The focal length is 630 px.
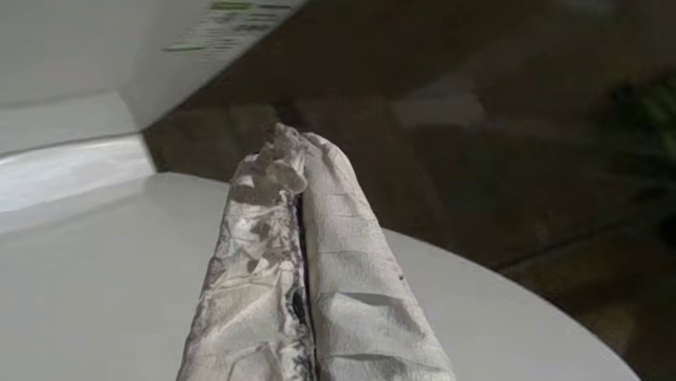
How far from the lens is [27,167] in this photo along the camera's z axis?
20.98 inches

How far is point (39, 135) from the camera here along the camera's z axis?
52.2 cm

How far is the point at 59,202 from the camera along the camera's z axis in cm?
54.0

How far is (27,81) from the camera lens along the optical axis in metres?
0.411

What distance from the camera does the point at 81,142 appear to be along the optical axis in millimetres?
591
